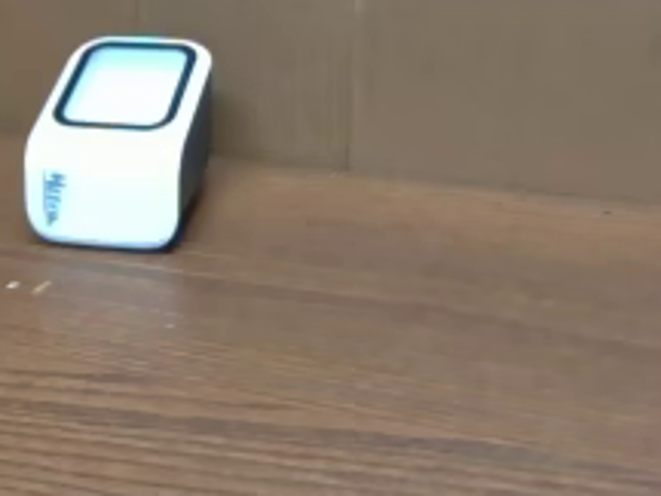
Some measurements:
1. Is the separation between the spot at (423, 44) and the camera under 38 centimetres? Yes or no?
no
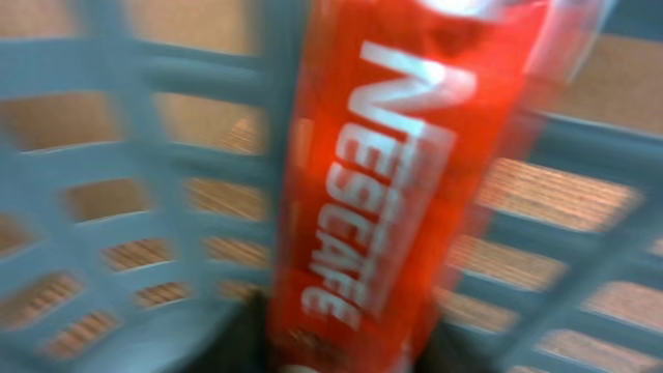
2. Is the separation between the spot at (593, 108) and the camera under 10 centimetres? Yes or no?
no
